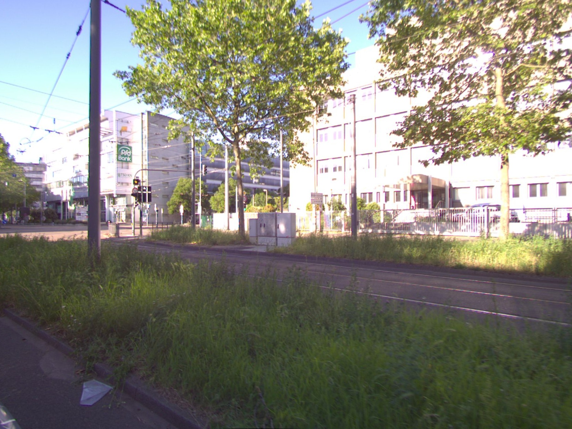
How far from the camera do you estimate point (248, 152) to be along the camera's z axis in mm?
22597

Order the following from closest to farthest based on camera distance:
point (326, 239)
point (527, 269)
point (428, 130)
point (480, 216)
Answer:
1. point (527, 269)
2. point (428, 130)
3. point (326, 239)
4. point (480, 216)

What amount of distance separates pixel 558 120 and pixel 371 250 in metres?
6.42

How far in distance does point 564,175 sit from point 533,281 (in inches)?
1428

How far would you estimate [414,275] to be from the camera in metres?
9.47

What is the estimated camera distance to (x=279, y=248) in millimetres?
14059

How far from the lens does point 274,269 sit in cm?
1028

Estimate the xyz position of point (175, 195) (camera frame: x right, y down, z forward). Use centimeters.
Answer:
(-2464, -424, 7773)

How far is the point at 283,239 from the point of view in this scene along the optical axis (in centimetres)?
1608

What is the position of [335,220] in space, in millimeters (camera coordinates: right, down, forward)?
(4672, 521, 34441)

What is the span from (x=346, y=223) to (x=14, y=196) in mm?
63392

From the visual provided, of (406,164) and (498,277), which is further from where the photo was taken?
(406,164)

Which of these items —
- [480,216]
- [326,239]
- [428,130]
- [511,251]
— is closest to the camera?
[511,251]

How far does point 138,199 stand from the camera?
2409cm

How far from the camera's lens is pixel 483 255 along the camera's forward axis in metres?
10.3

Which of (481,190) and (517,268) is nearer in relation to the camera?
(517,268)

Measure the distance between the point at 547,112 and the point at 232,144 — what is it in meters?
16.5

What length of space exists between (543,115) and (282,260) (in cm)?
900

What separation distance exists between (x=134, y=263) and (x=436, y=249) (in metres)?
8.55

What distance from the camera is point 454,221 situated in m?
30.3

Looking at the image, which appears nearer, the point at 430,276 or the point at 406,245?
the point at 430,276

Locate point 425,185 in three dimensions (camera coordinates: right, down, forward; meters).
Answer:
(15.07, -3.04, 39.74)

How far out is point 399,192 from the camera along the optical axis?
51886 mm
